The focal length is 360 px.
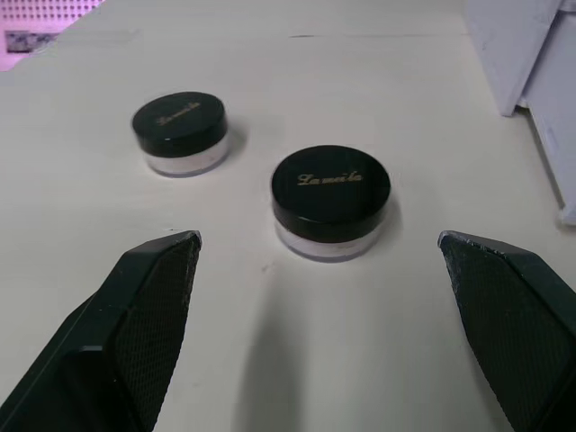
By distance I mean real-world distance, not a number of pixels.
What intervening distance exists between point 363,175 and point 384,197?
17mm

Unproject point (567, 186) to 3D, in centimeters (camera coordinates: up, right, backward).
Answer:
(1.3, 13.4, -16.7)

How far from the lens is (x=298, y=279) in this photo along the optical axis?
161 millimetres

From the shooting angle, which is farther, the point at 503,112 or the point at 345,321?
the point at 503,112

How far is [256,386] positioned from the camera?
0.422 feet

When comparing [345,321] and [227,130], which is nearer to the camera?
[345,321]

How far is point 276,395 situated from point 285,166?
3.96 inches

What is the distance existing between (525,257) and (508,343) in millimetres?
18

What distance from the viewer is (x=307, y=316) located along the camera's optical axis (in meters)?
0.147

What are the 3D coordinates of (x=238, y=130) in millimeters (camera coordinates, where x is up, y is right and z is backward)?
(59, -34, -249)

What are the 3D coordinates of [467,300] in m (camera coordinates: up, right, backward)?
(-0.021, 0.045, -0.087)

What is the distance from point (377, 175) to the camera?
6.51 inches

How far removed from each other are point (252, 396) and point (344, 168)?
106 millimetres

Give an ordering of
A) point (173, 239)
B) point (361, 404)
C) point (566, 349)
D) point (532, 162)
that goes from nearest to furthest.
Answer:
point (566, 349) < point (173, 239) < point (361, 404) < point (532, 162)

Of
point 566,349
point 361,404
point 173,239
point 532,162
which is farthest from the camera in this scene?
point 532,162

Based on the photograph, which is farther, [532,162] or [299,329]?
[532,162]

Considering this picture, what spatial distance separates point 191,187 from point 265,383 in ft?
0.405

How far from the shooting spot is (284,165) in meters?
0.175

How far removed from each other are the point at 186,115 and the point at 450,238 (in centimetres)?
16.6

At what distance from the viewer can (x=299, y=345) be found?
0.456 ft

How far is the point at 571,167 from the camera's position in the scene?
0.167 meters

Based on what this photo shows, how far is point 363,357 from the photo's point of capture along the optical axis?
133 millimetres

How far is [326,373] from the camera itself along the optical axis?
0.428 feet
